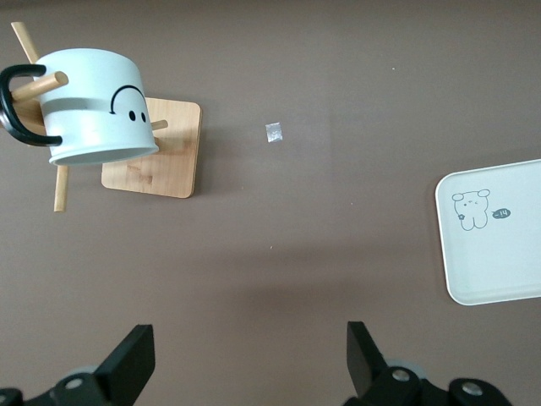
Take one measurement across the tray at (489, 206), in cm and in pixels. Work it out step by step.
Actual size: about 21.7 cm
Edge pixels: (486, 169), (503, 300)
Size in the image = sqrt((503 - 486)^2 + (300 - 169)^2) = 132 px
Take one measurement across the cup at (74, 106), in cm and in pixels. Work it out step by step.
Actual size: about 10.2 cm
Edge pixels: (65, 50), (84, 164)
Size in the image = sqrt((84 - 65)^2 + (164 - 50)^2) = 116 px
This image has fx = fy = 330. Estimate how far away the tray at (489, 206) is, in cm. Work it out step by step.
Depth = focal length * actual size / size in the image = 330 * 21.7 / 132 = 54.2 cm
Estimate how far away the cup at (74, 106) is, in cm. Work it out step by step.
Depth = focal length * actual size / size in the image = 330 * 10.2 / 116 = 29.0 cm
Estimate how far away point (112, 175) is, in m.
0.569
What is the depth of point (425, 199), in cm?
53.4
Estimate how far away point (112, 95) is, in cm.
28.1
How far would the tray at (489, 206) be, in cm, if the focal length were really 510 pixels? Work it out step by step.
Depth = focal length * actual size / size in the image = 510 * 21.7 / 132 = 83.8 cm
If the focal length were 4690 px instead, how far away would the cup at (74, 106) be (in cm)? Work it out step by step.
Depth = focal length * actual size / size in the image = 4690 * 10.2 / 116 = 412.4 cm
